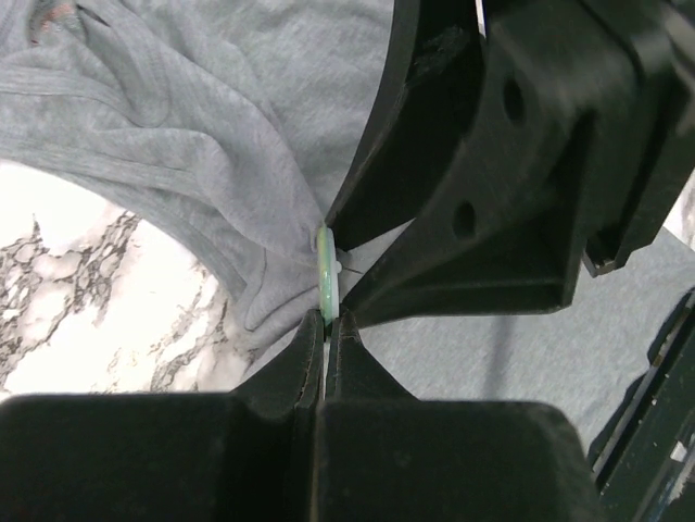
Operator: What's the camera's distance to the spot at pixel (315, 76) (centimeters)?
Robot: Around 27.1 centimeters
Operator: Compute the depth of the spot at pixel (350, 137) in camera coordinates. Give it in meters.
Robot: Around 0.279 meters
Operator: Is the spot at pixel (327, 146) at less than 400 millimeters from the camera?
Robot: Yes
